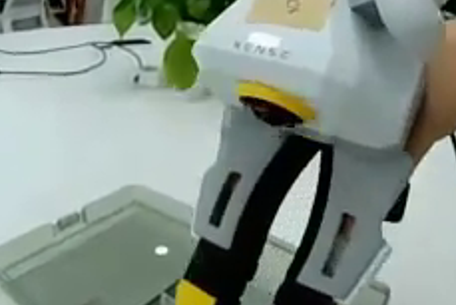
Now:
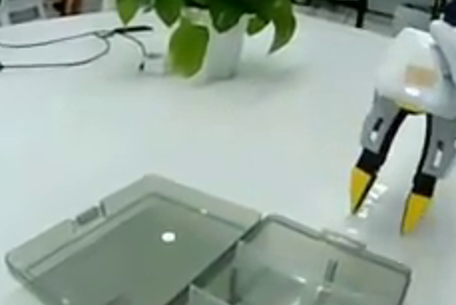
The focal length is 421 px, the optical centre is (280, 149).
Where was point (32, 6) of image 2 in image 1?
[35, 15]
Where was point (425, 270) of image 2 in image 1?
[403, 288]
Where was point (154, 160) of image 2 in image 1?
[138, 170]
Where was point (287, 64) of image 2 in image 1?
hidden
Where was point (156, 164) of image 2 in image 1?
[140, 174]
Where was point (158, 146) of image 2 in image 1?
[145, 157]
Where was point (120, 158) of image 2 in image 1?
[107, 167]
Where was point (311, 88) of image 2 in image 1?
hidden
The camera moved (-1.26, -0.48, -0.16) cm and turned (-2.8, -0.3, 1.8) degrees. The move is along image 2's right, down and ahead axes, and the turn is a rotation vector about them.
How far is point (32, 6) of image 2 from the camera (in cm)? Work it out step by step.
Match in image 1: (35, 15)
Lens distortion: too large to triangulate
Estimated depth ≈ 252.0 cm
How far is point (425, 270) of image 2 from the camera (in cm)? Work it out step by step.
Match in image 1: (403, 288)
Lens distortion: too large to triangulate
Estimated depth ≈ 35.5 cm
